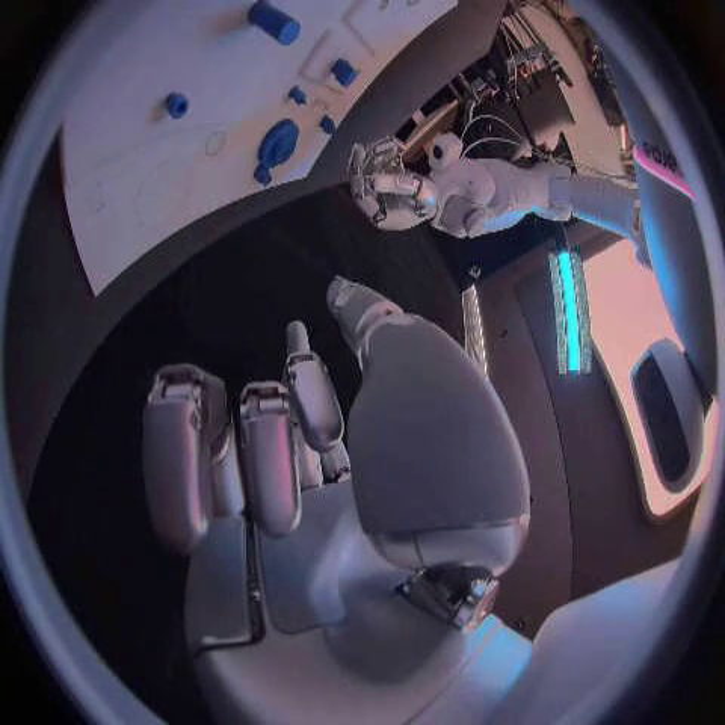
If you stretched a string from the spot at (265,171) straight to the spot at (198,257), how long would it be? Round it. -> Best guess: 15 cm.
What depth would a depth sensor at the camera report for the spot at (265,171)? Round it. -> Close to 22 cm.
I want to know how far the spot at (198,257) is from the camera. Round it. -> Roughly 25 cm.
